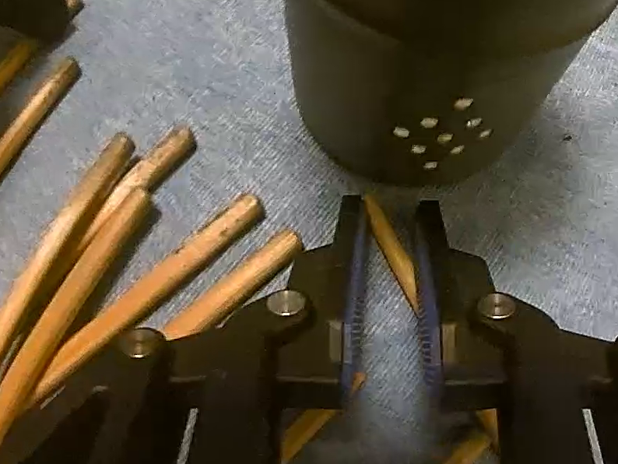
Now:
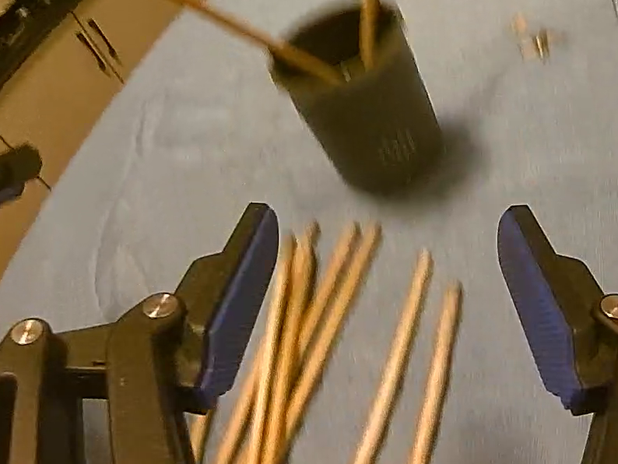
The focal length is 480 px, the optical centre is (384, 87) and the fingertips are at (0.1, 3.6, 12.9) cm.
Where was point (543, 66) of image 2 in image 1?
out of view
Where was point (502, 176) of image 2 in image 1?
[582, 270]
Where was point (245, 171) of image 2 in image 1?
out of view
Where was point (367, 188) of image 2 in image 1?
[326, 143]
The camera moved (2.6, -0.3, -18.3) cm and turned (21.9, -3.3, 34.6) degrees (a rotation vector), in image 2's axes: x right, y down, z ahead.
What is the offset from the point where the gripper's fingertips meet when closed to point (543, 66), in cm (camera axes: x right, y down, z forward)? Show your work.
Same point in image 1: out of view, so can't triangulate
Depth by eye ~ 33.6 cm
Right of the camera ~ 11.6 cm
Down from the camera ~ -1.5 cm
From the fingertips = (right, down, depth) - fingertips = (11.6, -1.5, 33.6) - (0.1, 3.6, 12.9) = (11.5, -5.1, 20.7) cm
Would closing now pinch that exact spot? no
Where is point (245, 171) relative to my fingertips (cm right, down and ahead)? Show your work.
Same point in image 1: out of view, so can't triangulate
Depth by eye ~ 36.2 cm
Right of the camera ~ -10.9 cm
Down from the camera ~ 6.6 cm
From the fingertips = (right, down, depth) - fingertips = (-10.9, 6.6, 36.2) - (0.1, 3.6, 12.9) = (-11.0, 3.0, 23.3) cm
Would closing now pinch that exact spot? no
